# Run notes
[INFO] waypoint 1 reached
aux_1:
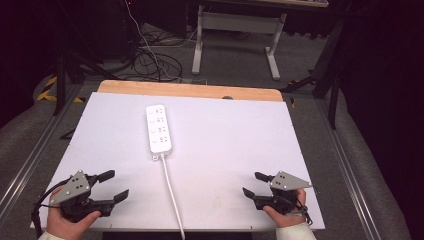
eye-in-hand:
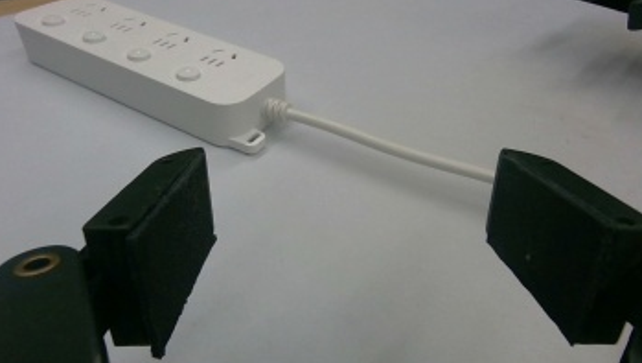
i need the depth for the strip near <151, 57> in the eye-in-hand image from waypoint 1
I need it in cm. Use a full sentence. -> Along the camera's viewing axis, the strip near <151, 57> in the eye-in-hand image from waypoint 1 is 26.3 cm out.
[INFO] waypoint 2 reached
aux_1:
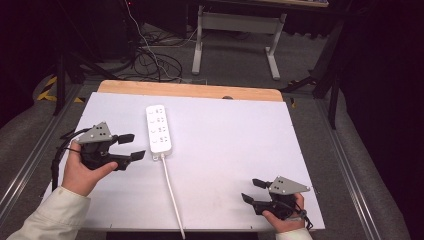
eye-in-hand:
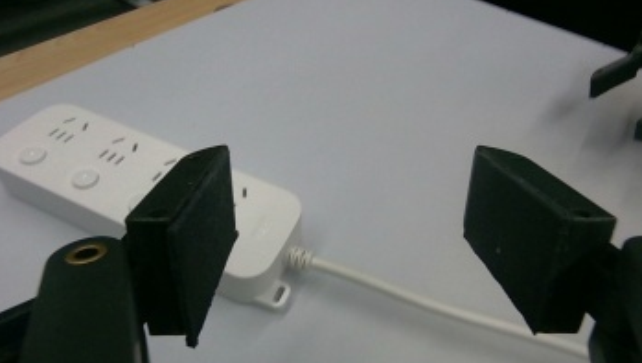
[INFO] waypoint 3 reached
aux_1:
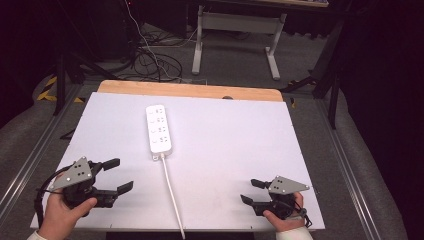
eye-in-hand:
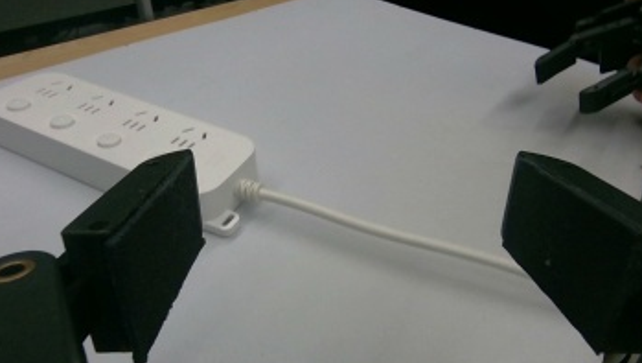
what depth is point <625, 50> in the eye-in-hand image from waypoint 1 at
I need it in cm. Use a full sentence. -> The estimated depth of point <625, 50> in the eye-in-hand image from waypoint 1 from the camera is 41.4 cm.
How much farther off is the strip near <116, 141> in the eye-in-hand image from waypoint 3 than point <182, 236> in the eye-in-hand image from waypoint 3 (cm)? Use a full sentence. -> The strip near <116, 141> in the eye-in-hand image from waypoint 3 sits deeper in the scene than point <182, 236> in the eye-in-hand image from waypoint 3, by 16.9 cm.
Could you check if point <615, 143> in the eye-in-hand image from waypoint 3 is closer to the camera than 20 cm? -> No.
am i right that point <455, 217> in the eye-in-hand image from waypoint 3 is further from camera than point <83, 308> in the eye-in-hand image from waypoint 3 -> Yes.
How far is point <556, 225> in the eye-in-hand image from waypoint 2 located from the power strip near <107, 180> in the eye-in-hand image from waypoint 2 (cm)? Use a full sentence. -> A string stretched from point <556, 225> in the eye-in-hand image from waypoint 2 to the power strip near <107, 180> in the eye-in-hand image from waypoint 2 would measure 24.7 cm.
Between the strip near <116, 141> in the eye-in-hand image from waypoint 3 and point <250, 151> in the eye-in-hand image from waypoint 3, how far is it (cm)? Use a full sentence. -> A string stretched from point <250, 151> in the eye-in-hand image from waypoint 3 to the strip near <116, 141> in the eye-in-hand image from waypoint 3 would measure 8.7 cm.
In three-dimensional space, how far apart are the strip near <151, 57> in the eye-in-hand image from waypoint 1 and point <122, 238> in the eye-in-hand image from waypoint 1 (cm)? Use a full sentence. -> The distance from the strip near <151, 57> in the eye-in-hand image from waypoint 1 to point <122, 238> in the eye-in-hand image from waypoint 1 is 22.5 cm.
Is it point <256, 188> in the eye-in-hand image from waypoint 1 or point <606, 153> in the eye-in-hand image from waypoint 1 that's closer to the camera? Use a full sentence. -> Of point <256, 188> in the eye-in-hand image from waypoint 1 and point <606, 153> in the eye-in-hand image from waypoint 1, nearest the camera position is point <256, 188> in the eye-in-hand image from waypoint 1.
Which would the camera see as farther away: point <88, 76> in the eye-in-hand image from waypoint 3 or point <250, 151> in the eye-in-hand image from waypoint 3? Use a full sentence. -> When point <88, 76> in the eye-in-hand image from waypoint 3 and point <250, 151> in the eye-in-hand image from waypoint 3 are compared by camera distance, the farther is point <88, 76> in the eye-in-hand image from waypoint 3.
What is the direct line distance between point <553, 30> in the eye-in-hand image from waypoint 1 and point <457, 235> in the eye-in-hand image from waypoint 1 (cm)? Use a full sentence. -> A string stretched from point <553, 30> in the eye-in-hand image from waypoint 1 to point <457, 235> in the eye-in-hand image from waypoint 1 would measure 35.4 cm.
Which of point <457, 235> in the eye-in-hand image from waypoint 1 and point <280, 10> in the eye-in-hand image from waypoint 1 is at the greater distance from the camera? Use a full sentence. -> Of point <457, 235> in the eye-in-hand image from waypoint 1 and point <280, 10> in the eye-in-hand image from waypoint 1, the one sitting further away is point <280, 10> in the eye-in-hand image from waypoint 1.
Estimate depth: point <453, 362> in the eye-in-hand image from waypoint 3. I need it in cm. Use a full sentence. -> Along the camera's viewing axis, point <453, 362> in the eye-in-hand image from waypoint 3 is 19.9 cm out.
